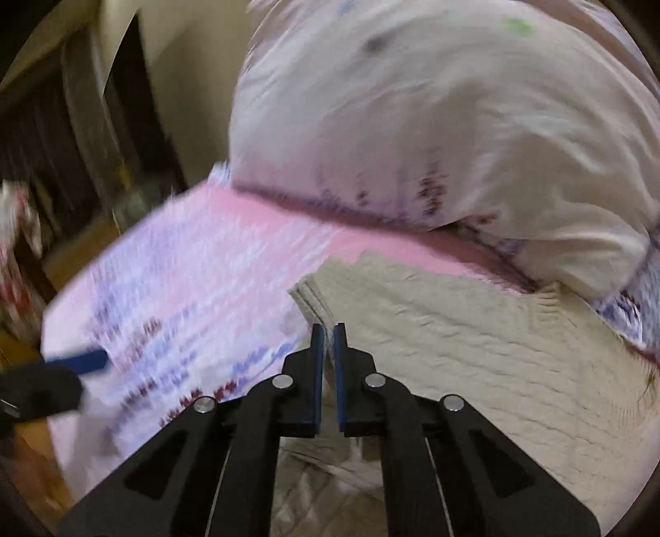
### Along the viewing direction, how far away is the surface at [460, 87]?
12.1 cm.

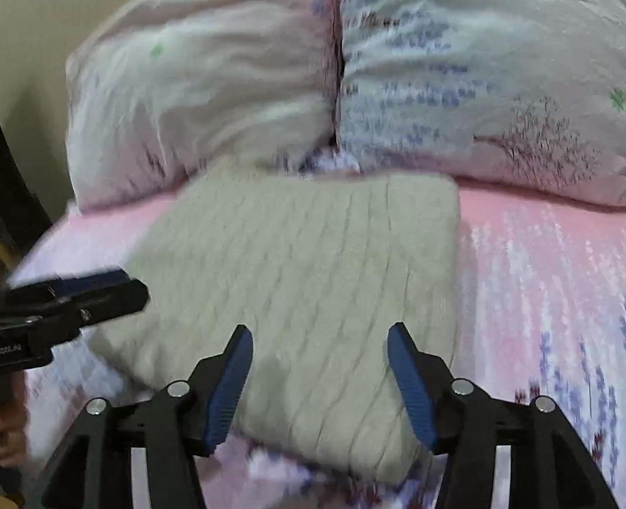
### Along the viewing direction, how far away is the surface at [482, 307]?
17.5 cm.

